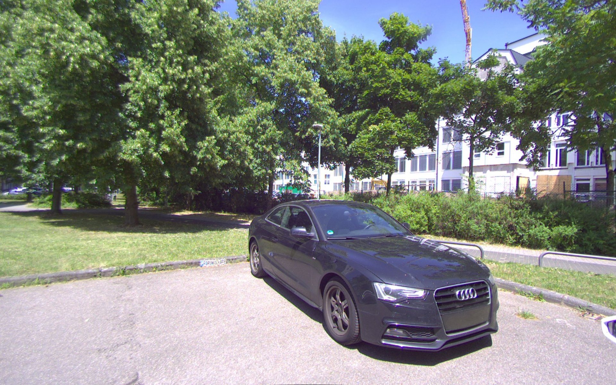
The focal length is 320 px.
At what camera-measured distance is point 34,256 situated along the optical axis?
6121 millimetres

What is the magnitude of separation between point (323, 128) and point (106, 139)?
9.24 meters

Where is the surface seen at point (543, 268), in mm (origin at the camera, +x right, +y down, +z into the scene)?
(4826, 1458, 6545)

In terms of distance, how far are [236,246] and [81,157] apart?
6249 mm

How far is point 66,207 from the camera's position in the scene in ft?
68.7

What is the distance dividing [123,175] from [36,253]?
579 centimetres

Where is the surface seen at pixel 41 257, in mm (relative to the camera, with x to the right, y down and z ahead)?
(-5215, 1164, 6123)

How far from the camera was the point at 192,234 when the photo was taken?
9.91 meters

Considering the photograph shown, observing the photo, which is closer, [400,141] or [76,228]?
[76,228]

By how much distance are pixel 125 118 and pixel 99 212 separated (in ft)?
34.4

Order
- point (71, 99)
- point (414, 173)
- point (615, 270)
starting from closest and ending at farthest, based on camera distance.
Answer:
point (615, 270)
point (71, 99)
point (414, 173)

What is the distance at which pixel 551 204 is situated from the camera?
34.4ft

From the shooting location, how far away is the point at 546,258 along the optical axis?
794 cm

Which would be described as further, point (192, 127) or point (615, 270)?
point (192, 127)

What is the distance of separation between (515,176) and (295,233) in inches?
1896

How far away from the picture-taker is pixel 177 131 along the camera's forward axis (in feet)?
34.8

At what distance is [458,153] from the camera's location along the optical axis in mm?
48999

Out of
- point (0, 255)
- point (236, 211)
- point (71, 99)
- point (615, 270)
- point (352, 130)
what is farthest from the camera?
point (236, 211)

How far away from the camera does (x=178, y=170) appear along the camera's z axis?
1090 cm

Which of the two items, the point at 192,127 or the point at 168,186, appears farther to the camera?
the point at 168,186

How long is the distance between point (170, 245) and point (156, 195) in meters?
27.2

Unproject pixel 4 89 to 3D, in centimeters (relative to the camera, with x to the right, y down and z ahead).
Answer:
(-990, -325, 1021)

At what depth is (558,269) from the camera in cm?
645
